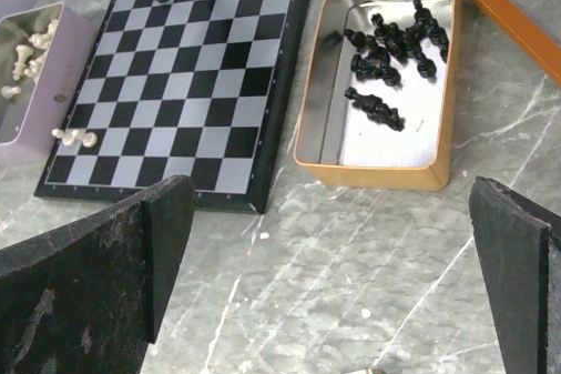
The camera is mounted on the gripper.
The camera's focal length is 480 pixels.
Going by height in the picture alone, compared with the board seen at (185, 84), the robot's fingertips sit lower.
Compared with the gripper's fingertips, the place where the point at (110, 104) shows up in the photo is higher.
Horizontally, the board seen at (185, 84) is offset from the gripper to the left.
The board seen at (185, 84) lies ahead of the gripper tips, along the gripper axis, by 277 mm.
